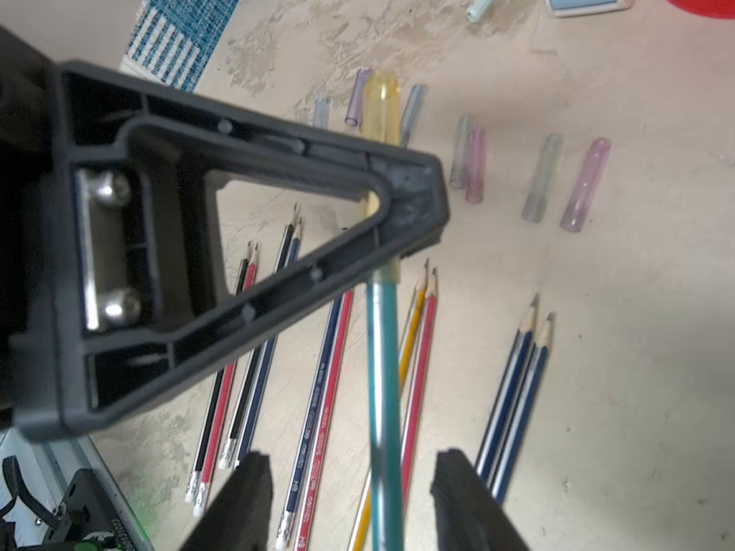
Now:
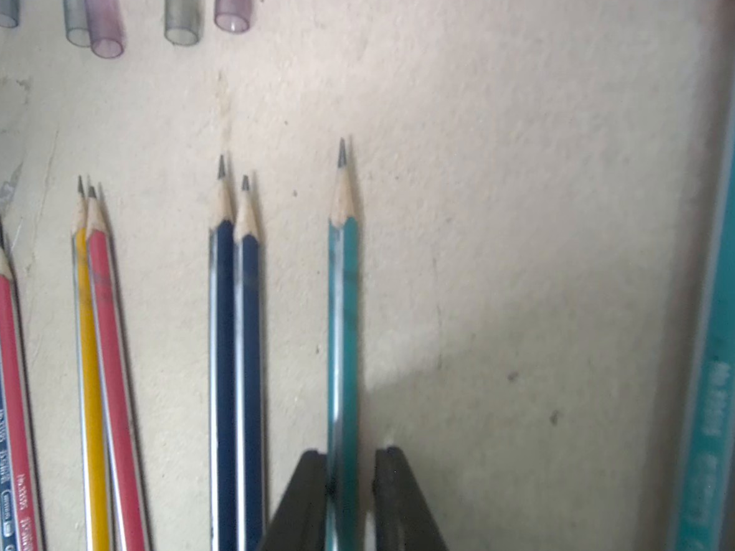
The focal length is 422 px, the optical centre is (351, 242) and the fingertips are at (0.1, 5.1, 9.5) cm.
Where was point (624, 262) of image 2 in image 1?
out of view
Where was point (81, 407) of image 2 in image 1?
[382, 387]
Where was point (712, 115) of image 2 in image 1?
out of view
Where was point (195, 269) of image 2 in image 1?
[493, 347]
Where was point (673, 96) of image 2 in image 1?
out of view
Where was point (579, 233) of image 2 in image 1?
out of view
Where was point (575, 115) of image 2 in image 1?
out of view
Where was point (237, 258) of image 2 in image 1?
[534, 355]
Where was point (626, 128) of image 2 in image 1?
out of view
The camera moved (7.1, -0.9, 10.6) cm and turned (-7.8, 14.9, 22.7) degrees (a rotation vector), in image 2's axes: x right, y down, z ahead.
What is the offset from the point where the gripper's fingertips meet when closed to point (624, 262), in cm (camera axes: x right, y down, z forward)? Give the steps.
In image 1: out of view, so can't triangulate
Depth by eye ~ 8.1 cm
Right of the camera = (x - centre x) * depth / focal length = (624 - 351) * 8.1 / 422 = 5.2 cm
Down from the camera = (y - centre y) * depth / focal length = (262 - 242) * 8.1 / 422 = 0.4 cm
Offset = (right, down, depth) - fingertips = (5.2, 0.4, 8.1) - (0.1, 5.1, 9.5) = (5.1, -4.7, -1.4) cm
Would the fingertips close on that exact spot? no
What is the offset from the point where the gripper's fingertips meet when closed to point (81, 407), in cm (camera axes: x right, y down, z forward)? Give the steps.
In image 1: (382, 387)
Lens distortion: small
Corrected for the turn = (382, 387) rotated by (7.8, -14.9, -22.7) degrees = (316, 325)
Shift in x = 316 - 81 = 235 px
Pixels from centre = 316 - 351 = -35 px
Depth = (focal length * move right - pixels from centre * move ahead) / shift = (422 * 7.1 - (-35) * 10.6) / 235 = (2996.2 - (-371)) / 235 = 3367.2 / 235 = 14.3 cm
Right of the camera ~ -9.2 cm
Down from the camera ~ 5.2 cm
Offset = (right, down, depth) - fingertips = (-9.2, 5.2, 14.3) - (0.1, 5.1, 9.5) = (-9.3, 0.1, 4.8) cm
Would the fingertips close on that exact spot? no
